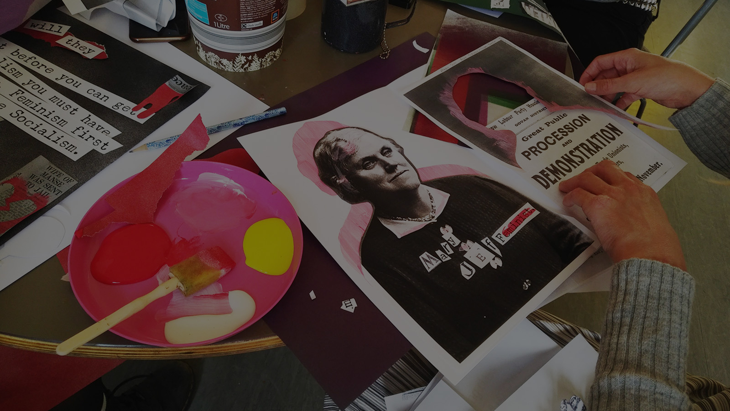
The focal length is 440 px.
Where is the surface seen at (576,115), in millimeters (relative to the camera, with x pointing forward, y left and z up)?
(652, -314, 133)

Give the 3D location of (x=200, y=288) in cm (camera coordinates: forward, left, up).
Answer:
(41, 15, -8)

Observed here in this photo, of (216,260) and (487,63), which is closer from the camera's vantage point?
(216,260)

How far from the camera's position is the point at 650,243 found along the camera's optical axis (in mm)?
522

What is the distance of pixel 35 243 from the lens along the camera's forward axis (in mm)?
430

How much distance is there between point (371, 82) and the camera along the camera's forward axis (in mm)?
650

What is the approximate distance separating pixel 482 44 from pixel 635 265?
419 mm

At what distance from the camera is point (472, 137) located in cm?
59

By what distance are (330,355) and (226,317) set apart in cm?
10

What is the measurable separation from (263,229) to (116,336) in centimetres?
16

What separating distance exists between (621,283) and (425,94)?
347 mm

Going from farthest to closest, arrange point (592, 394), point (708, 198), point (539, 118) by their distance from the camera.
point (708, 198), point (539, 118), point (592, 394)

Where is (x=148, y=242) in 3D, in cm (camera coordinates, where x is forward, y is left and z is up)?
(44, 21, -4)

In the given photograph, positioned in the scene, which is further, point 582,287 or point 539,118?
point 539,118

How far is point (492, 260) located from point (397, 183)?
14cm

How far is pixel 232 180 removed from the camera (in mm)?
490

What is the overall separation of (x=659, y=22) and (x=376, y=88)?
7.83 ft

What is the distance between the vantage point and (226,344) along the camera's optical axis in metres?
0.40

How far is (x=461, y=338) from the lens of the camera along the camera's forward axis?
0.42m

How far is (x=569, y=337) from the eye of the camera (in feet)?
2.20

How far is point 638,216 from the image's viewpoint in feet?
1.76

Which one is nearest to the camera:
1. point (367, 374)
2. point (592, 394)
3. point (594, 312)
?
point (367, 374)

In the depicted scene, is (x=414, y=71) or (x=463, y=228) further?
(x=414, y=71)
